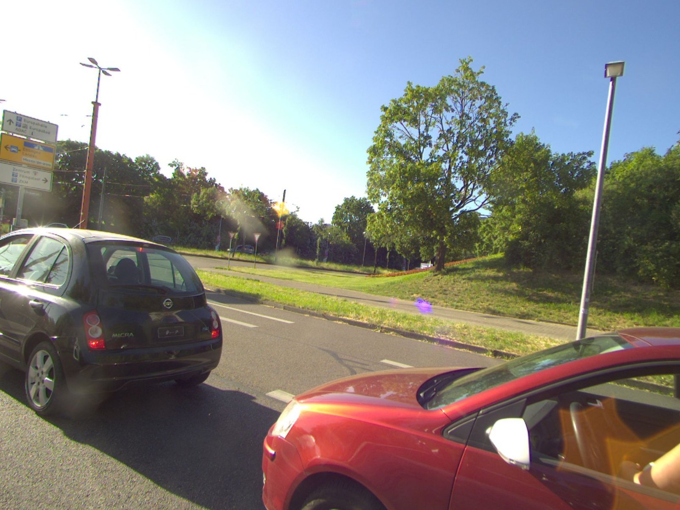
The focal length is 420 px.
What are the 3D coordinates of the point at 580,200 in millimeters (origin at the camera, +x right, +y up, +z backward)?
(13177, 2876, -23249)

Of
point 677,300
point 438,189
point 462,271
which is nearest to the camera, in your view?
point 677,300

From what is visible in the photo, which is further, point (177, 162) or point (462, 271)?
point (177, 162)

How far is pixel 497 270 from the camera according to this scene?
73.1 feet

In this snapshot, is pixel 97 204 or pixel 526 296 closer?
pixel 526 296

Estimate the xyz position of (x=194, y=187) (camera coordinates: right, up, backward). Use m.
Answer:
(-25.55, 11.43, -73.81)

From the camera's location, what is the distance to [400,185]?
20.4 meters

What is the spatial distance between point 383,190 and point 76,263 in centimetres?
2199

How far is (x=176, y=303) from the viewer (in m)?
3.91

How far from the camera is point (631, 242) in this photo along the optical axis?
59.1ft

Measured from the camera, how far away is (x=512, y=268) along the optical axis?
71.6 ft

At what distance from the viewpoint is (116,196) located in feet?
206

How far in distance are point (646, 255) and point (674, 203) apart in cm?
403

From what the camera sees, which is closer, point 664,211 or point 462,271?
point 664,211

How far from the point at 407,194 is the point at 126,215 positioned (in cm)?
6229

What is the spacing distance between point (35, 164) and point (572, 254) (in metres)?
26.0

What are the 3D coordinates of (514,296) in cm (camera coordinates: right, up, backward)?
(758, -173, -1834)

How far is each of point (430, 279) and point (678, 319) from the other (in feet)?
37.1

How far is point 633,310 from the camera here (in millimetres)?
15503

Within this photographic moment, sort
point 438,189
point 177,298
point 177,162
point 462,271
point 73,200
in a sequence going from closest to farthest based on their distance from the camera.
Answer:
point 177,298 < point 438,189 < point 462,271 < point 73,200 < point 177,162

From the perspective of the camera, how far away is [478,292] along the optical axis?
19652 millimetres

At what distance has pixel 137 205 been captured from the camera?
66871 millimetres

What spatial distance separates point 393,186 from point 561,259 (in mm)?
9127
